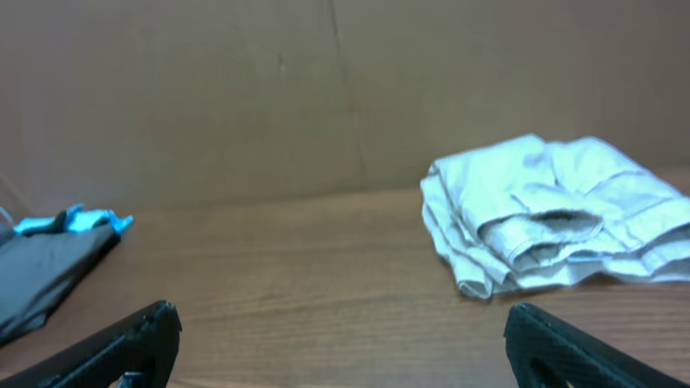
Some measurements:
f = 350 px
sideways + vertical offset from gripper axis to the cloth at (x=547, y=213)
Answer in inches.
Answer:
right: 9.7 inches / down: 5.0 inches
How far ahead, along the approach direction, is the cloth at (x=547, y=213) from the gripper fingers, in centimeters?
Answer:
30.1 centimeters
